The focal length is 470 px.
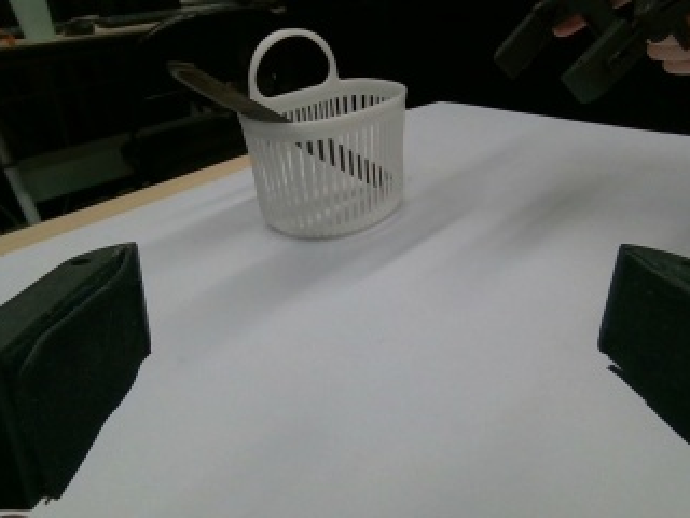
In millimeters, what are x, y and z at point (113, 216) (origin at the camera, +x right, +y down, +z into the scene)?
(-217, -39, 435)

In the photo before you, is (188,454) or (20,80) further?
(20,80)

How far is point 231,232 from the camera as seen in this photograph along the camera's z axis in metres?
0.391

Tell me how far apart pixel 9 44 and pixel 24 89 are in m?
0.583

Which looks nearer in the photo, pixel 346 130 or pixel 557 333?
pixel 557 333

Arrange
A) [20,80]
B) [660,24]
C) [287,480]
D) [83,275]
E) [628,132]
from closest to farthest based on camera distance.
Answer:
1. [83,275]
2. [287,480]
3. [660,24]
4. [628,132]
5. [20,80]

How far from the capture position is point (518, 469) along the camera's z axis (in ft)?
0.637

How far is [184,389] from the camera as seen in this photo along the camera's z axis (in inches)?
9.57

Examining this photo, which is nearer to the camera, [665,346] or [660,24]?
[665,346]

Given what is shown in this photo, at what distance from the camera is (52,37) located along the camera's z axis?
110.5 cm

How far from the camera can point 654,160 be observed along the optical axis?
473mm

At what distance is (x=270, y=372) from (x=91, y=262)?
0.181 meters

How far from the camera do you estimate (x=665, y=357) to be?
80mm

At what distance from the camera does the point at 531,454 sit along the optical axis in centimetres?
20.0

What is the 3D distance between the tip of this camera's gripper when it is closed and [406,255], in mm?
235

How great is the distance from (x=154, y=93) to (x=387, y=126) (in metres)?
0.900

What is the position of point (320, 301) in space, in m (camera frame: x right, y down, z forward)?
(-0.016, 0.027, 0.302)

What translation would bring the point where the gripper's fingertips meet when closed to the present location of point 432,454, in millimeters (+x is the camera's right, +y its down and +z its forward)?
(29, 82, 91)

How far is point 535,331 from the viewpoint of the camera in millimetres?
266

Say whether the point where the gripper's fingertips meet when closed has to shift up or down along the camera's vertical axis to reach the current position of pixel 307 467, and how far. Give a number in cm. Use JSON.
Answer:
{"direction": "down", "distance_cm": 8.8}

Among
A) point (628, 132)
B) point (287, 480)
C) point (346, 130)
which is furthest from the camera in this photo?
point (628, 132)

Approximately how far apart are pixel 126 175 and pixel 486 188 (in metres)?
1.550

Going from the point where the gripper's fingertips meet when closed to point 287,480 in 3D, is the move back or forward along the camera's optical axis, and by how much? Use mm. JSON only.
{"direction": "forward", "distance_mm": 84}

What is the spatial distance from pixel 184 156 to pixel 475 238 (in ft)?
3.589

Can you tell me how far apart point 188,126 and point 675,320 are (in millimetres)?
1494

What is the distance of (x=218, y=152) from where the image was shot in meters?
1.294

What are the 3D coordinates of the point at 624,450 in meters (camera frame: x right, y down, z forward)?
(0.119, 0.081, 0.199)
